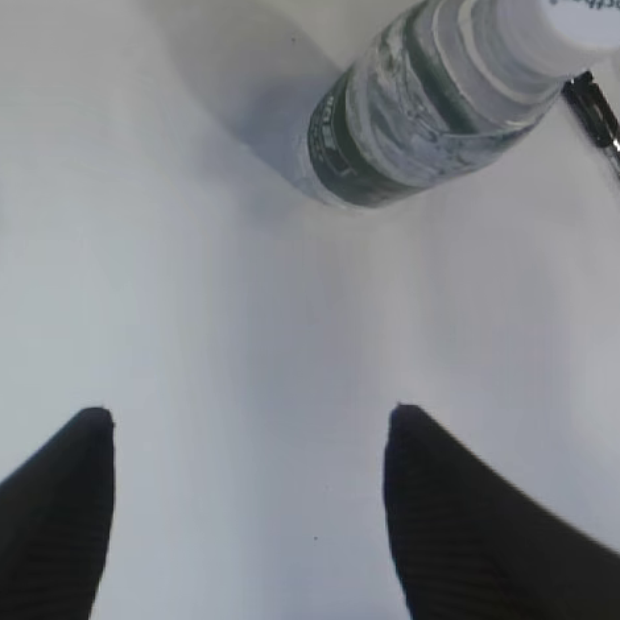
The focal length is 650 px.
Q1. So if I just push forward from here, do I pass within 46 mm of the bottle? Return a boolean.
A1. false

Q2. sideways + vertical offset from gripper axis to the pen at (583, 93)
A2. 173 mm to the right, 43 mm up

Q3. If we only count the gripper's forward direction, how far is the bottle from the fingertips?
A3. 86 mm

